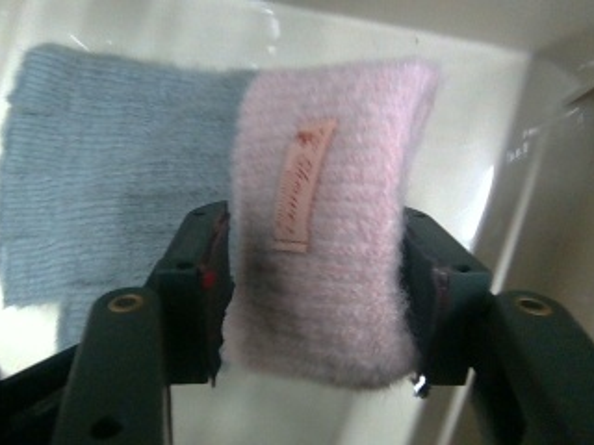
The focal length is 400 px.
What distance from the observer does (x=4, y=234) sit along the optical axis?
142 mm

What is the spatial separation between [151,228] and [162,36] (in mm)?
78

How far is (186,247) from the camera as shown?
81 mm

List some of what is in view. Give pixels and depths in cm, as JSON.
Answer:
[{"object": "fuzzy pink cuff", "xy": [329, 258], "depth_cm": 9.2}]

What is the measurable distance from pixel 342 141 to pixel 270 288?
3.9cm

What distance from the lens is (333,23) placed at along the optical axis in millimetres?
145

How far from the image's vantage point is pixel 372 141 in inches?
3.51

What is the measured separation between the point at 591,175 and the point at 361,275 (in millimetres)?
93

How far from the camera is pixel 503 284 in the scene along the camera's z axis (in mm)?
134

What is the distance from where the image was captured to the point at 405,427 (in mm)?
137

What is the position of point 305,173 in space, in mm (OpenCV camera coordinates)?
(2, -11, 93)

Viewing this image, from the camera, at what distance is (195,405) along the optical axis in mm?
146

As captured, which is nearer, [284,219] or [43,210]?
[284,219]

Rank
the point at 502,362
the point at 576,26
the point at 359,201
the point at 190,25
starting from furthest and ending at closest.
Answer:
the point at 190,25, the point at 576,26, the point at 359,201, the point at 502,362

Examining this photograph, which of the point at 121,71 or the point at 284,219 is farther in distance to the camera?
the point at 121,71

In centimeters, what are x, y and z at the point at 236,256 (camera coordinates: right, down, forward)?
(-1.6, 0.9, 10.3)

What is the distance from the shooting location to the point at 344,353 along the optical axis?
91 mm
